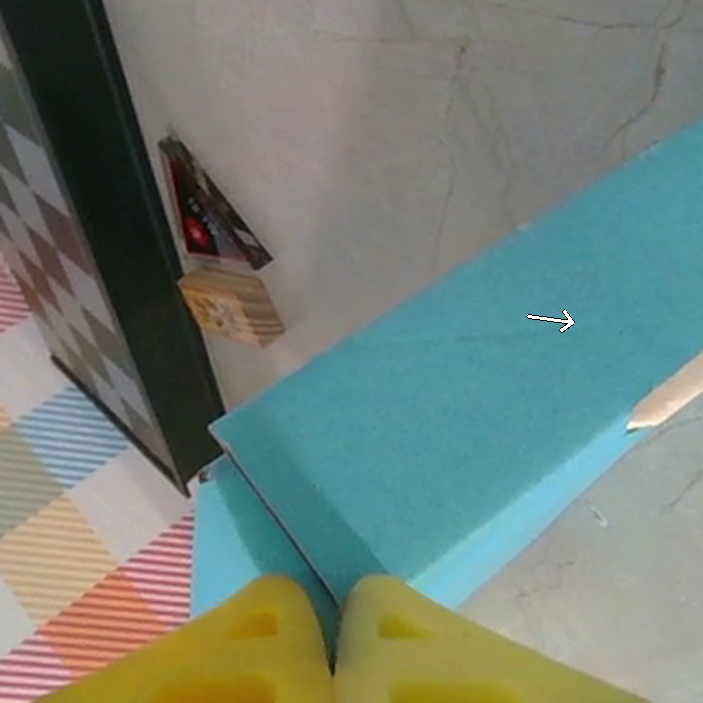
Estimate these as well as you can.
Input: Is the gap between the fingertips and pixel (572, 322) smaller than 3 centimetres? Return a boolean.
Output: false
